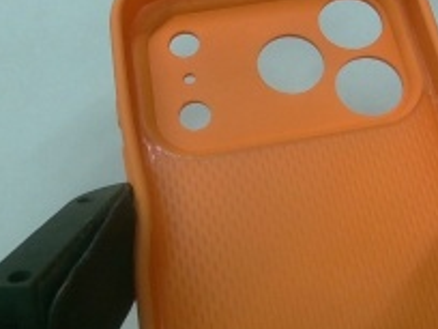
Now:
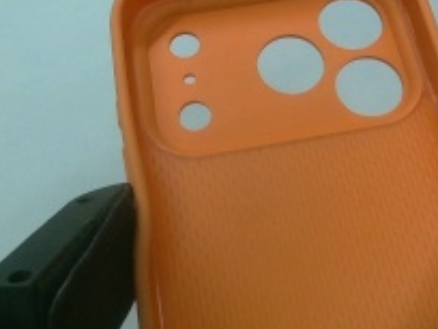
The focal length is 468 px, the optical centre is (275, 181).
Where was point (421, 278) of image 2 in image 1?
moved
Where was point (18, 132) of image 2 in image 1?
out of view
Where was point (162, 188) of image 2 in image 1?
moved
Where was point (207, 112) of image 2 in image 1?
moved
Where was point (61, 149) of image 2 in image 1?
out of view
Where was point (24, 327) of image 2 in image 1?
on the gripper
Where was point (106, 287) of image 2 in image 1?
on the gripper
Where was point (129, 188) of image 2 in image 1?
on the gripper
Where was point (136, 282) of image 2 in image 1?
on the gripper
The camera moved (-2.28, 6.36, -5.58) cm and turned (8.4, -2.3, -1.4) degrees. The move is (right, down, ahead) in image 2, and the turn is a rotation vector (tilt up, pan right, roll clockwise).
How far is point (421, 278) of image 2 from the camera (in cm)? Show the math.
In image 1: it moved, so can't triangulate
Depth ≈ 9.1 cm
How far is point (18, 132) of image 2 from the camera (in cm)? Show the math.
In image 1: out of view, so can't triangulate
Depth ≈ 23.1 cm
